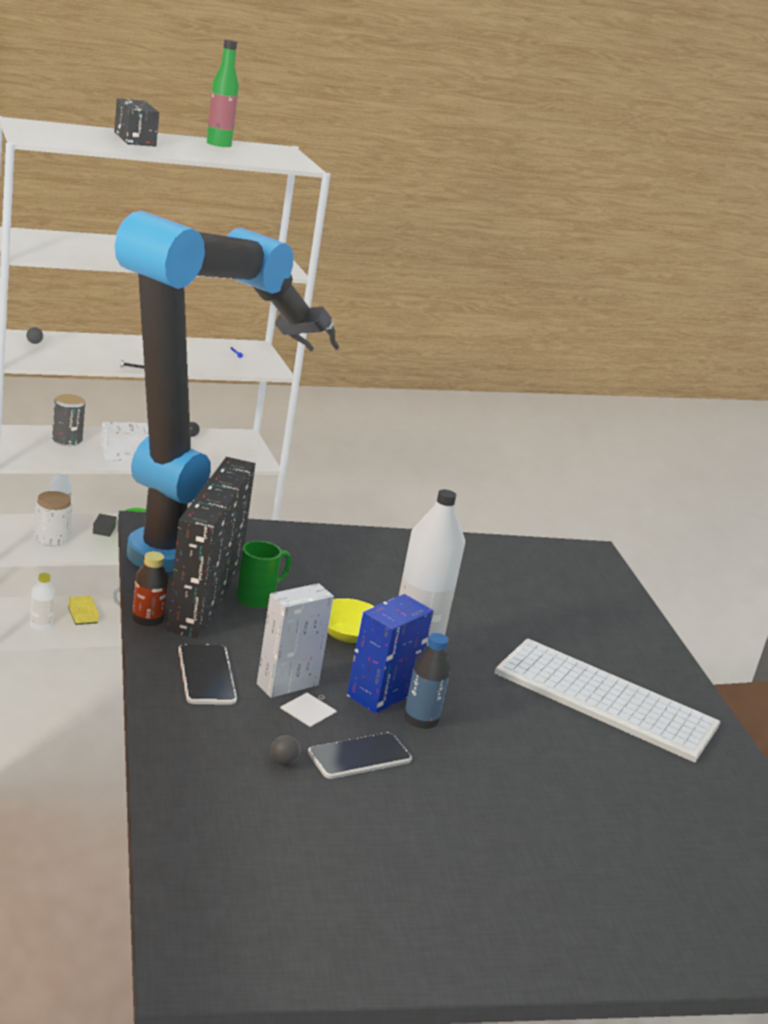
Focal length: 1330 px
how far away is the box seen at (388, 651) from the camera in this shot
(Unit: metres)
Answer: Roughly 2.0 metres
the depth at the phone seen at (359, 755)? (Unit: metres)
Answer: Roughly 2.0 metres
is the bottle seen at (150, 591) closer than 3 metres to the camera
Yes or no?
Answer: Yes
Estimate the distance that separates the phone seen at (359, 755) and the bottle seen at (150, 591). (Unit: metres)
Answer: Roughly 0.5 metres
